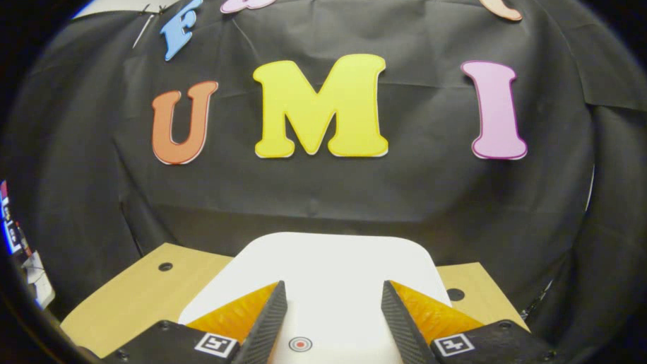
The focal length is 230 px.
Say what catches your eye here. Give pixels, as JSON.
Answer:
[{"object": "white lid", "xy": [327, 276]}]

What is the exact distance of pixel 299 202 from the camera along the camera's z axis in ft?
1.946

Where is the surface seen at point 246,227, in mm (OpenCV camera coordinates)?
(-231, 153, 637)

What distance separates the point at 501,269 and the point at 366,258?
2.102 feet

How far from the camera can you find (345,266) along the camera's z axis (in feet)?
0.669

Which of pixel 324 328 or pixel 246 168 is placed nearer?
pixel 324 328

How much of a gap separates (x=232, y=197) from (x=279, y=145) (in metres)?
0.226

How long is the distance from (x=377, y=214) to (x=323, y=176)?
175 millimetres

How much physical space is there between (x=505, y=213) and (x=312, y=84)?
25.82 inches

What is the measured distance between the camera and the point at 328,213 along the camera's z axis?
1.906 feet

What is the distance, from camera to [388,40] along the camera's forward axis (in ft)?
1.539

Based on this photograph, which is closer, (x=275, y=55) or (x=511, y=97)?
(x=511, y=97)

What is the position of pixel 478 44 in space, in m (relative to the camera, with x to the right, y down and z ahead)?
(0.415, -0.440, 0.393)

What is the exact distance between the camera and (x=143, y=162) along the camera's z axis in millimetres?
657

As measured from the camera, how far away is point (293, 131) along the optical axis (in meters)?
0.560

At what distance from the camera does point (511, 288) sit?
48.3 centimetres

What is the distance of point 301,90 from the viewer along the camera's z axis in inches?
20.79
